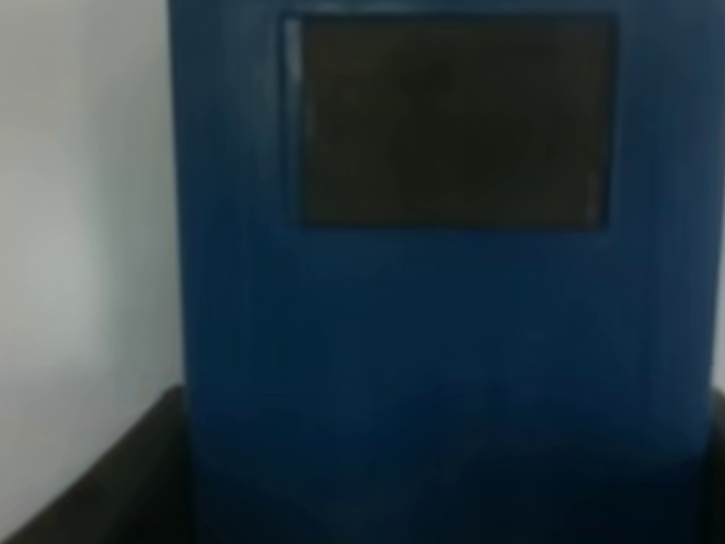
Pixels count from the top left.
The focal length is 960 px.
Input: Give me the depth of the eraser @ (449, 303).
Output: It's 0.106 metres away.
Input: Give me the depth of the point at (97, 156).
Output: It's 0.156 metres away.
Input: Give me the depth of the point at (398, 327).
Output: It's 0.107 metres away.
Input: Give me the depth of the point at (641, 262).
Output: It's 0.104 metres away.
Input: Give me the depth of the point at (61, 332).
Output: It's 0.161 metres away.
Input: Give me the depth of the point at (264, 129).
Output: It's 0.103 metres away.
